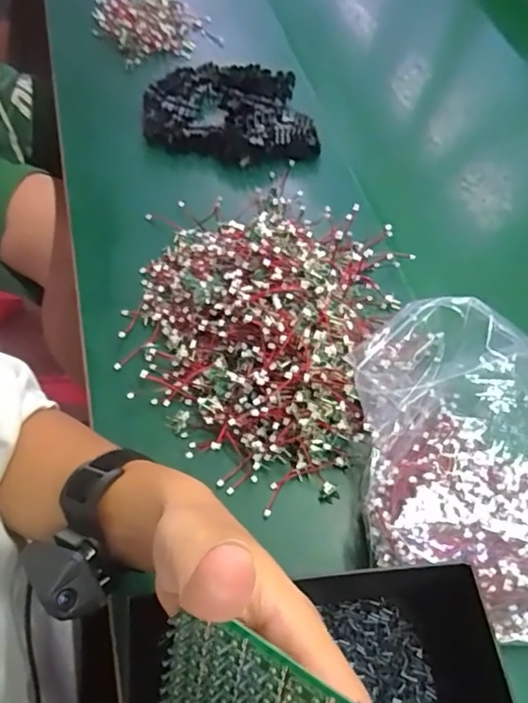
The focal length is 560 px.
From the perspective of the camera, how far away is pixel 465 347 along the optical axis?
1.305 ft

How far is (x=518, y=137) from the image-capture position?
0.894 m

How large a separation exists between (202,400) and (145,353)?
72 millimetres

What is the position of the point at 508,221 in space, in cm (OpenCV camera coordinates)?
(32.7, -15.9, 84.9)

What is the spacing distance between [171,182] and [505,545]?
1.611 ft

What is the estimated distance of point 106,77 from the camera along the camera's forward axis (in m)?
0.769

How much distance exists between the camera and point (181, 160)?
66.1cm

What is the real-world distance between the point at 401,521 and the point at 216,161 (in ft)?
1.489

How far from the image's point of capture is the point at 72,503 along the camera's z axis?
0.958 feet

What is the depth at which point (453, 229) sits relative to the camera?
89.9 cm

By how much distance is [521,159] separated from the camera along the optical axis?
34.50 inches

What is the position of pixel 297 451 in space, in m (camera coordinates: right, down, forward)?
(0.024, 0.080, 0.416)

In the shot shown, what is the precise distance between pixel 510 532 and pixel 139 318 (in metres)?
0.342

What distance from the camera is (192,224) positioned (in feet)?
1.924

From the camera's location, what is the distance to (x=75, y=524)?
0.296 meters

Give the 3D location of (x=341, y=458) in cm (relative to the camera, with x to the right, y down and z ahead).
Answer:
(5.7, 8.6, 42.0)
